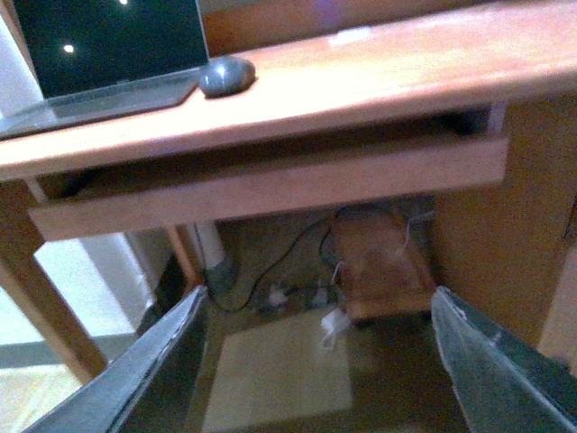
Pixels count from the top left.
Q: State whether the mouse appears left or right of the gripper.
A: left
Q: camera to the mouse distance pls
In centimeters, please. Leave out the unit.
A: 42.0
